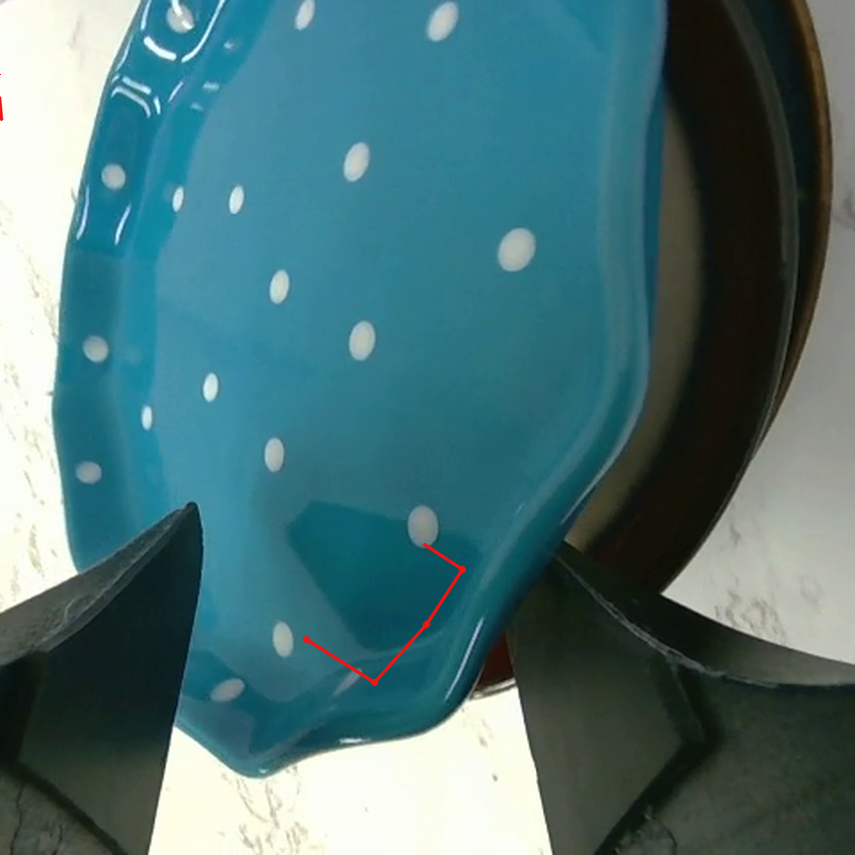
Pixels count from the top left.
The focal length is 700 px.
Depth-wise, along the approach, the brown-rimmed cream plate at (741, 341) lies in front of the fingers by 0.012 meters.
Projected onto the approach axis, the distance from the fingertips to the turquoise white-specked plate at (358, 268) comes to 0.042 meters.
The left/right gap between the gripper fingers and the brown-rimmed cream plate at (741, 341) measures 0.072 meters right.
